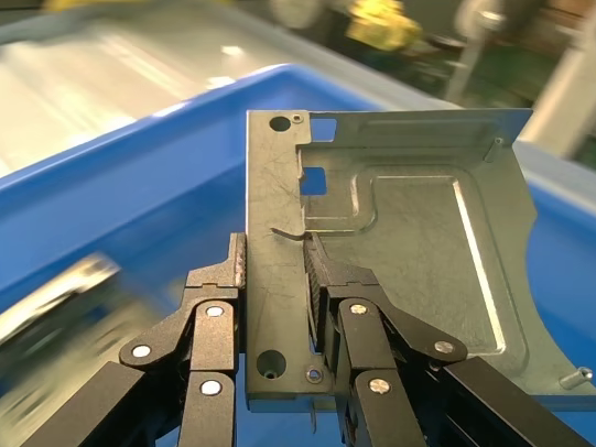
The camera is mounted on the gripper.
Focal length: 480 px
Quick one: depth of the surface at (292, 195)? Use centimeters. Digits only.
17.2
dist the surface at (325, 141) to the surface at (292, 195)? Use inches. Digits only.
1.5
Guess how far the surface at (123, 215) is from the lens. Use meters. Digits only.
0.330
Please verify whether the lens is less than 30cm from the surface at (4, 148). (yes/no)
no
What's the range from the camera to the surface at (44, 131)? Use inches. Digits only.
17.9
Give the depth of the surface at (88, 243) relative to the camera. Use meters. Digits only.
0.315
